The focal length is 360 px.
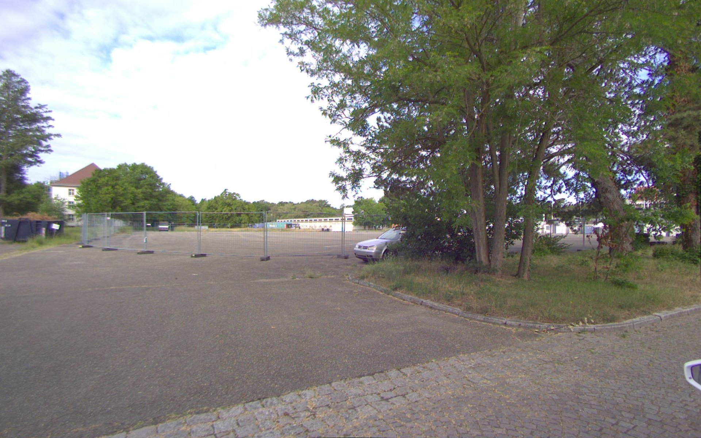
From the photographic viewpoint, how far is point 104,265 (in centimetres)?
1160

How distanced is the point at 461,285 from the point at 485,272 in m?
1.64

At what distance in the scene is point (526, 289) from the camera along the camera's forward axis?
7272mm

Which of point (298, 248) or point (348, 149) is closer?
point (348, 149)

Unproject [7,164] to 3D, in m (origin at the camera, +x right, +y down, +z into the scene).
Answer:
(-66.00, -10.42, 68.61)

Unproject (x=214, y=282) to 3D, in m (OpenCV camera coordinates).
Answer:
(-3.44, 1.46, 8.92)

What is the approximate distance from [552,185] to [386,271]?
54.8 feet

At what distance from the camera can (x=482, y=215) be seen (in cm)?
946

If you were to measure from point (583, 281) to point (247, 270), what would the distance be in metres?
8.98

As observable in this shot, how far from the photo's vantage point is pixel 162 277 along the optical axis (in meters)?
9.55

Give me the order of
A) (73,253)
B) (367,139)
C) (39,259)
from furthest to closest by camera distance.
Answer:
1. (73,253)
2. (39,259)
3. (367,139)

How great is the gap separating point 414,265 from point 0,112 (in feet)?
295

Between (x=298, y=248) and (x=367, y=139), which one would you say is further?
(x=298, y=248)

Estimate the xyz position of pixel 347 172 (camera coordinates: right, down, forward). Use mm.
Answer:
(-207, -1609, 12200)

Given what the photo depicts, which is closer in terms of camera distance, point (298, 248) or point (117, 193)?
point (298, 248)

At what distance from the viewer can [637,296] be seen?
7.04 meters

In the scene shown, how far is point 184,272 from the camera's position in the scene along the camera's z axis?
10.5m

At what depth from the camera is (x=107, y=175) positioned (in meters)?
66.3

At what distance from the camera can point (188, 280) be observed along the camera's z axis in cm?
923

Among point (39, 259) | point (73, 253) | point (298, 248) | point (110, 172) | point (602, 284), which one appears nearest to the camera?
point (602, 284)

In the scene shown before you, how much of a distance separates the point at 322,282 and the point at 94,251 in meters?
13.1

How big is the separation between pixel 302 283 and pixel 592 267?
9086 millimetres

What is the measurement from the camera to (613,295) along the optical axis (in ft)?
22.8
